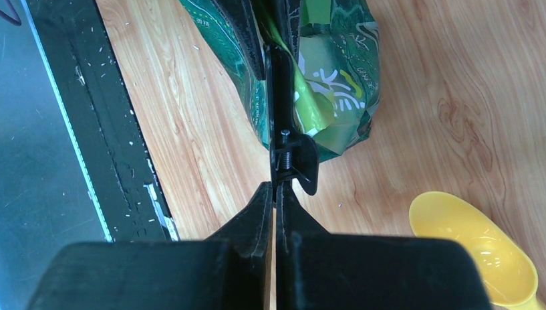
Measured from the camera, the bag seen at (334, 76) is 17.7 centimeters away.
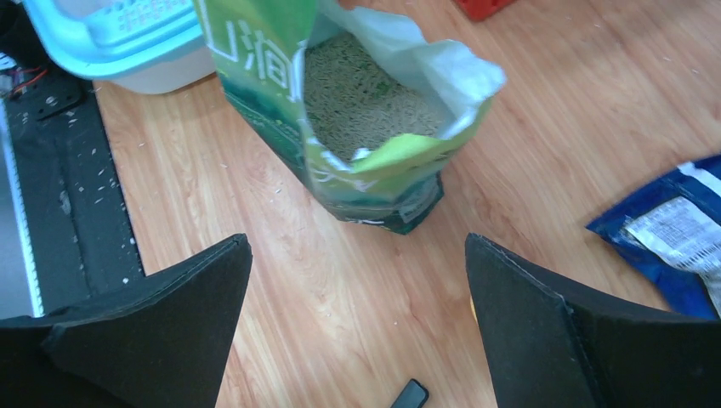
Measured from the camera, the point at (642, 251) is 29.8 centimeters away.
